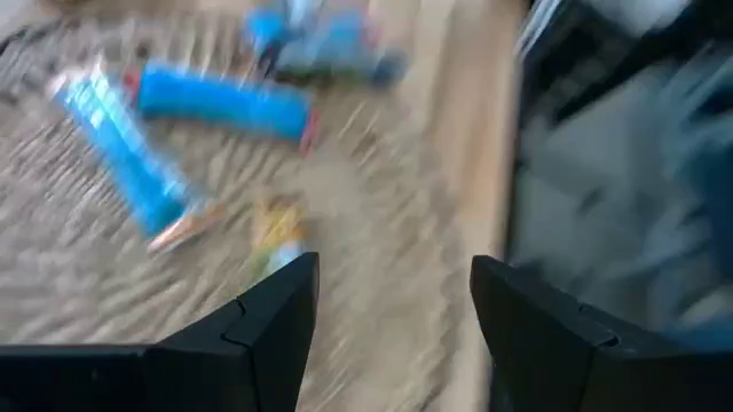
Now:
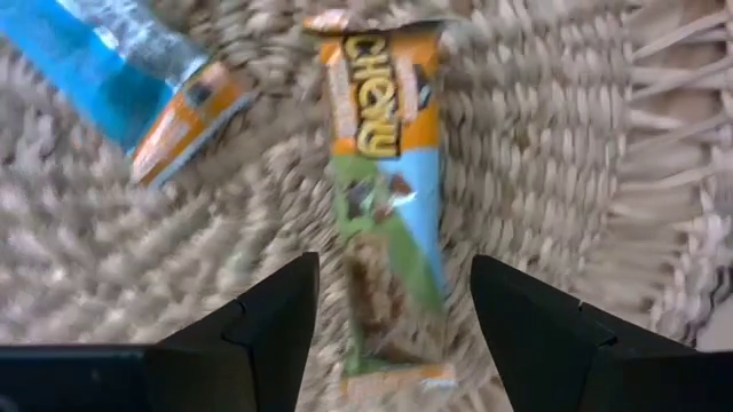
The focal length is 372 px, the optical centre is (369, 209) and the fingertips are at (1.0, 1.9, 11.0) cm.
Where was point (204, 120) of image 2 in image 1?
[191, 230]
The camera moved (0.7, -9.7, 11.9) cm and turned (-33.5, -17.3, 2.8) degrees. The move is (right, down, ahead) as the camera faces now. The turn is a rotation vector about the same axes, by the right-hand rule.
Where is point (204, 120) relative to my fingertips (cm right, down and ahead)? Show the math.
Match in image 1: (191, 230)
Lens distortion: small
Without the rotation = (191, 230) rotated by (33.5, 17.3, -2.8) degrees = (298, 7)
Parallax in y = 7 − 120 = -113 px
Pixels from centre = 7 − 209 = -202 px
Depth = (focal length × move down − pixels from centre × move ahead) ÷ parallax = (372 × (-9.7) − (-202) × 11.9) ÷ (-113) = (-3608.4 − (-2403.8)) ÷ (-113) = -1204.6 ÷ (-113) = 10.7 cm
Right of the camera = (x − centre x) × depth ÷ focal length = (204 − 369) × 10.7 ÷ 372 = -4.7 cm
Down from the camera = (y − centre y) × depth ÷ focal length = (120 − 209) × 10.7 ÷ 372 = -2.6 cm
From the fingertips = (right, down, depth) − fingertips = (-4.7, -2.6, 10.7) − (1.0, 1.9, 11.0) = (-5.7, -4.5, -0.3) cm
Between the fingers? no
